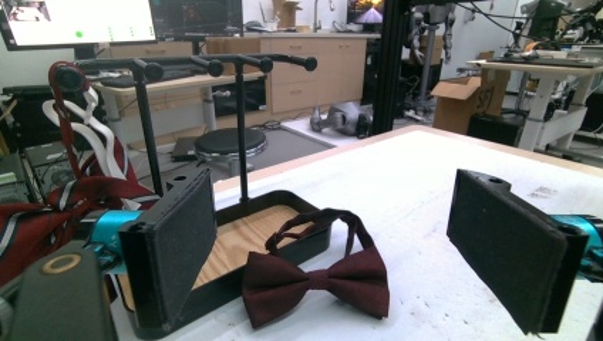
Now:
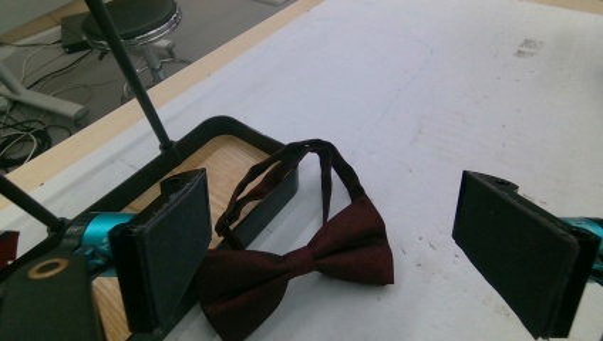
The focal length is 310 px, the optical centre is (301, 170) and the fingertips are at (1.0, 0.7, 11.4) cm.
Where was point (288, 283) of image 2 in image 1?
[306, 293]
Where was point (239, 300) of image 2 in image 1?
[268, 293]
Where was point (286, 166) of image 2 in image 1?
[321, 225]
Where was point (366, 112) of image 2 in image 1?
[392, 212]
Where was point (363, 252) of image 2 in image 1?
[365, 284]
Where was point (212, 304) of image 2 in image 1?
[250, 291]
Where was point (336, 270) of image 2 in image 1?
[343, 291]
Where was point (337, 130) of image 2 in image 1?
[368, 218]
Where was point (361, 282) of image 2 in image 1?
[361, 309]
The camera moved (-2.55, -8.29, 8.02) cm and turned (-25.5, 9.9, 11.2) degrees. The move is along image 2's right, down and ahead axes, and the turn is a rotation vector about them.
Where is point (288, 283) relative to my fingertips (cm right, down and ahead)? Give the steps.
Match in image 1: (306, 293)
Lens distortion: small
Corrected for the turn = (306, 293) rotated by (25.5, -9.9, -11.2) degrees = (262, 152)
Parallax in y = 152 − 283 = -131 px
Pixels from centre = 152 − 170 = -18 px
Depth = (focal length × move down − pixels from centre × move ahead) / parallax = (310 × (-8.29) − (-18) × 8.02) / (-131) = (-2569.9 − (-144.36)) / (-131) = -2425.54 / (-131) = 18.5 cm
Right of the camera = (x − centre x) × depth / focal length = (288 − 301) × 18.5 / 310 = -0.8 cm
Down from the camera = (y − centre y) × depth / focal length = (283 − 170) × 18.5 / 310 = 6.7 cm
Offset = (right, down, depth) − fingertips = (-0.8, 6.7, 18.5) − (1.0, 0.7, 11.4) = (-1.8, 6.0, 7.1) cm
Between the fingers? no
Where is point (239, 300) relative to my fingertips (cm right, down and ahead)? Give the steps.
Match in image 1: (268, 293)
Lens distortion: small
Corrected for the turn = (268, 293) rotated by (25.5, -9.9, -11.2) degrees = (227, 160)
Parallax in y = 160 − 300 = -140 px
Pixels from centre = 160 − 170 = -10 px
Depth = (focal length × move down − pixels from centre × move ahead) / parallax = (310 × (-8.29) − (-10) × 8.02) / (-140) = (-2569.9 − (-80.2)) / (-140) = -2489.7 / (-140) = 17.8 cm
Right of the camera = (x − centre x) × depth / focal length = (239 − 301) × 17.8 / 310 = -3.6 cm
Down from the camera = (y − centre y) × depth / focal length = (300 − 170) × 17.8 / 310 = 7.5 cm
Offset = (right, down, depth) − fingertips = (-3.6, 7.5, 17.8) − (1.0, 0.7, 11.4) = (-4.6, 6.8, 6.4) cm
Between the fingers? no
